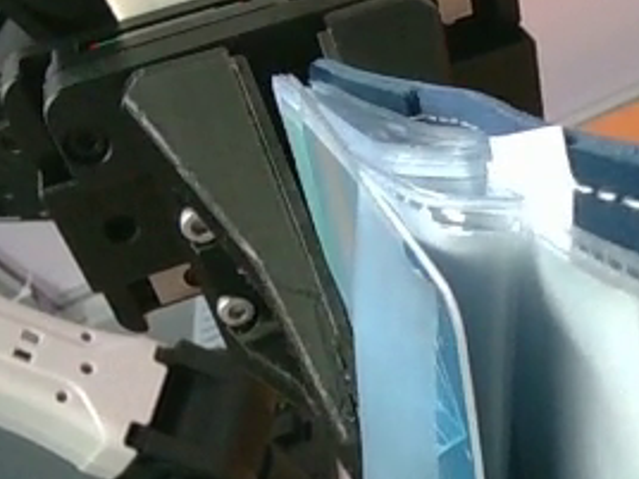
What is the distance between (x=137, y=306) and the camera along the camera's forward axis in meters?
0.213

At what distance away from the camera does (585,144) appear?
7.3cm

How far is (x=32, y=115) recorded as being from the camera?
18.4 cm

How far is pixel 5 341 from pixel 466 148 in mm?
418

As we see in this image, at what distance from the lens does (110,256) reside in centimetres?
20.3

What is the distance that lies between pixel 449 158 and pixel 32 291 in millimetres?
803

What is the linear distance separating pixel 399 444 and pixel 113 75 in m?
0.095

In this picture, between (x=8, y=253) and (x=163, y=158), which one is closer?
(x=163, y=158)

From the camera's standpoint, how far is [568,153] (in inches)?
2.94

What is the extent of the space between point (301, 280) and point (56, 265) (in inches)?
28.91

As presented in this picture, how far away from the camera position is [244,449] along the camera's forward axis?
1.630 ft

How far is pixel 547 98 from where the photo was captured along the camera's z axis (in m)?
0.742

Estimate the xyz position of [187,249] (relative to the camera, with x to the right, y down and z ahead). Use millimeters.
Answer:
(-24, 2, 184)

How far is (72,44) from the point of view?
0.607 ft

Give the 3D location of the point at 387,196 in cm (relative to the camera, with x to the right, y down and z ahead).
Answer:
(0.7, -0.4, 9.1)

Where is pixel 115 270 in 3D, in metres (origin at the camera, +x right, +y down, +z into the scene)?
(-0.042, 0.007, 0.205)

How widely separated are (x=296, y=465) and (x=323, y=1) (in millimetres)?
437

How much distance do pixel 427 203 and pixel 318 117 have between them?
39 millimetres

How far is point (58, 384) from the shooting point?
469mm
